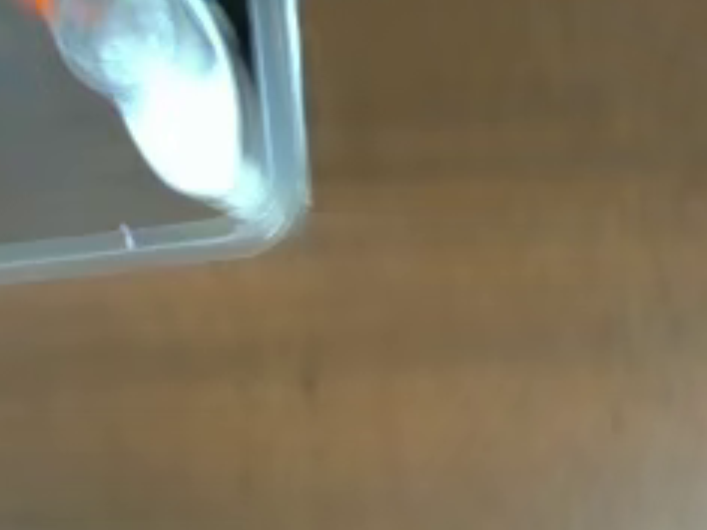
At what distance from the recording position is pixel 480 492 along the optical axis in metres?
0.357

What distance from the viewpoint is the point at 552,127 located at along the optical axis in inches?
14.10

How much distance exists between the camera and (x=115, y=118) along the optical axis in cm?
37.7

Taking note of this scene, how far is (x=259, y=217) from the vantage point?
0.286 m

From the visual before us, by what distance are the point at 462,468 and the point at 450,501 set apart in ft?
0.044

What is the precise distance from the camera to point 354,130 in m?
0.367

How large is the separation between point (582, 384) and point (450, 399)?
49 mm

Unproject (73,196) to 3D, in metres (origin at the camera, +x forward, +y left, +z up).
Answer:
(0.379, 0.105, 0.025)

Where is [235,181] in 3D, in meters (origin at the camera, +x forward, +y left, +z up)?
(0.277, 0.032, 0.023)

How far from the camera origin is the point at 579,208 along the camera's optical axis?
1.168 feet

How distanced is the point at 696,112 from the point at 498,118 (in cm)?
7.2

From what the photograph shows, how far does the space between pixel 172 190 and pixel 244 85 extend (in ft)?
0.341

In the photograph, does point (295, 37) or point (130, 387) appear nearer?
point (295, 37)

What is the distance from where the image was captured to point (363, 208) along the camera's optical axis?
0.366 meters

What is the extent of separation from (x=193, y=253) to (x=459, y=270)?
3.96 inches

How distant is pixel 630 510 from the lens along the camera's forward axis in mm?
350

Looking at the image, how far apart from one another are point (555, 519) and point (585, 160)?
0.438ft

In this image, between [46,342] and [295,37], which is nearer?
[295,37]

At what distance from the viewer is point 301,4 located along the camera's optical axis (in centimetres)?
37.1

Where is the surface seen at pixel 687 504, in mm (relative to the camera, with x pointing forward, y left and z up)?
(347, -124, -89)
